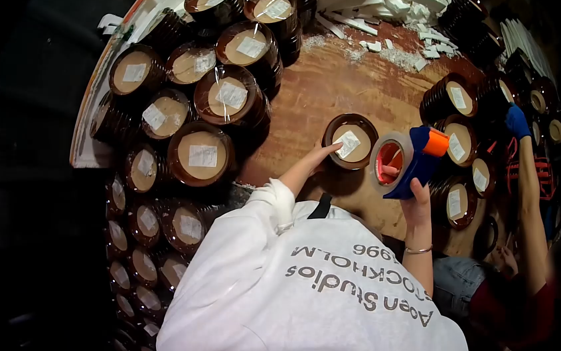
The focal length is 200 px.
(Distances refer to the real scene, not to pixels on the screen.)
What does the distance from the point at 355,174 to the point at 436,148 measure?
364mm

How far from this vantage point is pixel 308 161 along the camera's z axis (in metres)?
0.45

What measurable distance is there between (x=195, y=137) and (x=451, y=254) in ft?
3.15

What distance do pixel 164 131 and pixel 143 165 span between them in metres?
0.13

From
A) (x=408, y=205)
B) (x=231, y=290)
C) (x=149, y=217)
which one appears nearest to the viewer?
(x=231, y=290)

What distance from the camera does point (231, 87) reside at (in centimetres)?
44.2

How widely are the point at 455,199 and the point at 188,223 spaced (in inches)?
28.80

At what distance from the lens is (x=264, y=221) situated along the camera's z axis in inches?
13.16

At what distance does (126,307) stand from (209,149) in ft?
2.37

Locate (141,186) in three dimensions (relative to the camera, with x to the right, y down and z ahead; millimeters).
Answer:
(-397, 30, 486)

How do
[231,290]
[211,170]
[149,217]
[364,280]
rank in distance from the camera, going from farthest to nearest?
1. [149,217]
2. [211,170]
3. [364,280]
4. [231,290]

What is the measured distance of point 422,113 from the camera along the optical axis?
55.7 cm

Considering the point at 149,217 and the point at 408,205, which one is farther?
the point at 149,217

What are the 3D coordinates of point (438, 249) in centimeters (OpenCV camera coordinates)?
(59.3, 27.2, 55.6)

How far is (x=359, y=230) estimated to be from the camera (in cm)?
30.9

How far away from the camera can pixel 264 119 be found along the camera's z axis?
0.54 metres

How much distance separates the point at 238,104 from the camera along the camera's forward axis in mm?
444

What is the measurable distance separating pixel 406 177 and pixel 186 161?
0.46m

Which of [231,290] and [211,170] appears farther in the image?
[211,170]

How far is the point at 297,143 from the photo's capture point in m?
0.63

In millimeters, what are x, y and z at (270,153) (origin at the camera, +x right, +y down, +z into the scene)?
(-32, -69, 641)

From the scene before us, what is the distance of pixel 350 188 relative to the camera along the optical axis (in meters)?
0.59
